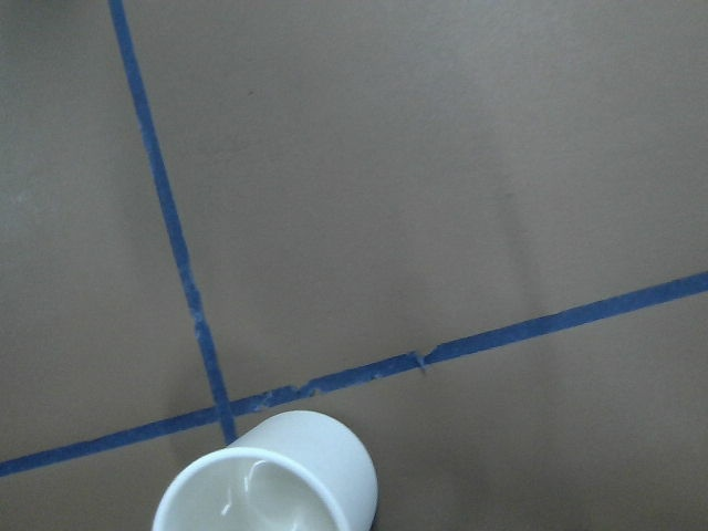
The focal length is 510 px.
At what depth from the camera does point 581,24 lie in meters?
0.283

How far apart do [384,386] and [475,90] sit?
0.180 metres

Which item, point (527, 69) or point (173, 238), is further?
point (173, 238)

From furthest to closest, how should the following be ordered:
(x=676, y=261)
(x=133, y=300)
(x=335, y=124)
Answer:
1. (x=133, y=300)
2. (x=335, y=124)
3. (x=676, y=261)

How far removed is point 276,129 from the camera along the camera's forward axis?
31.7cm

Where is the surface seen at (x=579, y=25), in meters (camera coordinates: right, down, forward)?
(0.124, -0.132, 0.283)

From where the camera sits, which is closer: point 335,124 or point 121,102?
point 335,124

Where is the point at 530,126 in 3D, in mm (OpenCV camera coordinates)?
(98, -77, 287)

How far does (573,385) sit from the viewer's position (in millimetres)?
280

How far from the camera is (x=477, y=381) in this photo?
0.290 m

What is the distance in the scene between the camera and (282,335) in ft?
1.026

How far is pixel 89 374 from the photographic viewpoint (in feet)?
1.108

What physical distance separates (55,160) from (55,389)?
0.155 meters

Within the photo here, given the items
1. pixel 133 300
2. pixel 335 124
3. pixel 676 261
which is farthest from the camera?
pixel 133 300

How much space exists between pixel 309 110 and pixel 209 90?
2.68 inches

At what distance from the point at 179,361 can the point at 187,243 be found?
0.075 metres

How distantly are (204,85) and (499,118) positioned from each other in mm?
185

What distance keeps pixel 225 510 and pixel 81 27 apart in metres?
0.324

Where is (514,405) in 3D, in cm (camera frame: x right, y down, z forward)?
(8.9, 7.9, 28.6)

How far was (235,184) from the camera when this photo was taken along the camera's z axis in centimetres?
32.1

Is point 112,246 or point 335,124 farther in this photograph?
point 112,246

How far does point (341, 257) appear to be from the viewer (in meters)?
0.307

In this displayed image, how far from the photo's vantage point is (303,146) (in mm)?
313
